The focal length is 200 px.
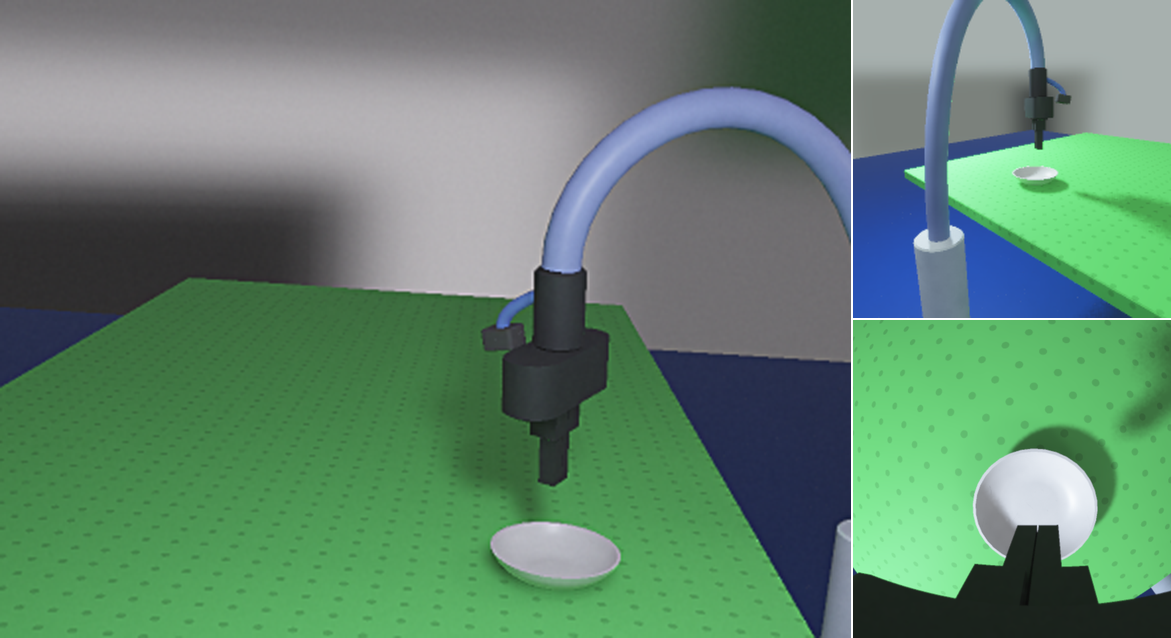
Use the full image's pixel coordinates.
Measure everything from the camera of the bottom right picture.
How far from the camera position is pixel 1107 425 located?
210mm

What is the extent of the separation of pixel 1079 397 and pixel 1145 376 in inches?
3.82

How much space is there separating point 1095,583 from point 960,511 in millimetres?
222

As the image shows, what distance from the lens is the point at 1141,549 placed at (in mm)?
237

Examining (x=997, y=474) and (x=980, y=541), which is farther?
(x=980, y=541)

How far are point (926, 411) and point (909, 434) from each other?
3.9 centimetres

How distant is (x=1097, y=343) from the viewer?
19.1 centimetres

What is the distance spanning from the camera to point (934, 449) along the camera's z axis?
24.2 cm

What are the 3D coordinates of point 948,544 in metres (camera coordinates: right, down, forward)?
(-0.092, 0.090, 0.268)

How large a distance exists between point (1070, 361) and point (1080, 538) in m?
0.21

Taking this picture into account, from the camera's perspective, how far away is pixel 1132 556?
241 mm

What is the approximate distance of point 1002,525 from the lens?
0.24 m

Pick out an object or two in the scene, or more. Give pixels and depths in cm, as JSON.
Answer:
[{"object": "bowl", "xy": [1034, 499], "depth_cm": 23.5}]

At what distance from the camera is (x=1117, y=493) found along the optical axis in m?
0.23

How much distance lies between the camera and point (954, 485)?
0.814 feet

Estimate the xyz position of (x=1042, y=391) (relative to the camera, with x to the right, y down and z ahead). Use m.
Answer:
(0.032, -0.100, 0.213)
